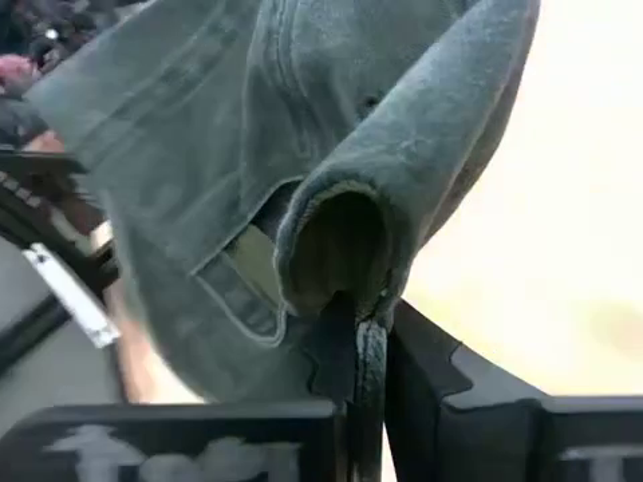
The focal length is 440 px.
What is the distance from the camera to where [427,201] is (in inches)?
3.12

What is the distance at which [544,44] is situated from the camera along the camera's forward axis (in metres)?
0.49

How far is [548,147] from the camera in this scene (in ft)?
1.28

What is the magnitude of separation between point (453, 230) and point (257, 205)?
10.64 inches

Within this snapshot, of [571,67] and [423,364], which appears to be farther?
[571,67]

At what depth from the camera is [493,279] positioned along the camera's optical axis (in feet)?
1.10

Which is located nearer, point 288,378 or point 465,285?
point 288,378

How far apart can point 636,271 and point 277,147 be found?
27.0 cm

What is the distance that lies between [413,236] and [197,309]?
0.329 ft

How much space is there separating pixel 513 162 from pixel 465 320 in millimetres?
168

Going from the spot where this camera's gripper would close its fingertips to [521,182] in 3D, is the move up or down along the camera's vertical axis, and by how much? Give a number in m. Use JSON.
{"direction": "up", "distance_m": 0.070}

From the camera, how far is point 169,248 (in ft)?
0.52

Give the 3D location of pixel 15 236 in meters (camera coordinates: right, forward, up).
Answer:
(-0.374, 0.536, 0.006)

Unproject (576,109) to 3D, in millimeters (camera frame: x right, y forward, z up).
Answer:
(240, 401, 124)

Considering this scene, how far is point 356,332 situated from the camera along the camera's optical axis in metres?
0.08

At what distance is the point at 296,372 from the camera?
0.07 m

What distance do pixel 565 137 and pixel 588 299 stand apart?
17.0 centimetres

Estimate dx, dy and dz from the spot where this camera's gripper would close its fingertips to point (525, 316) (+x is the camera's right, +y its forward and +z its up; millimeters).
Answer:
(132, 196, -35)

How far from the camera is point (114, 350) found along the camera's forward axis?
1.695 feet

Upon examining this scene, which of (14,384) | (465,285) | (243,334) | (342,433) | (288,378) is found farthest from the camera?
(14,384)

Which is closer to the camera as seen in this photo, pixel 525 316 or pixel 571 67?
pixel 525 316

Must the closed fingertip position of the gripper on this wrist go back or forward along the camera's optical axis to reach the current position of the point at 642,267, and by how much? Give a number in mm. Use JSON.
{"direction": "forward", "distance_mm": 179}

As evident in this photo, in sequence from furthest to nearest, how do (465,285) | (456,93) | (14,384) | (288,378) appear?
(14,384), (465,285), (456,93), (288,378)

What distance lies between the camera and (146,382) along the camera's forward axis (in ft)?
1.48

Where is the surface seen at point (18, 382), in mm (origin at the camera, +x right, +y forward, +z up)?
(-404, 584, -188)

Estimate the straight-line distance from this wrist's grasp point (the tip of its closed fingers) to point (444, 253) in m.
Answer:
0.28

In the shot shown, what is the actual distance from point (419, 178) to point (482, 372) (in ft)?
0.11
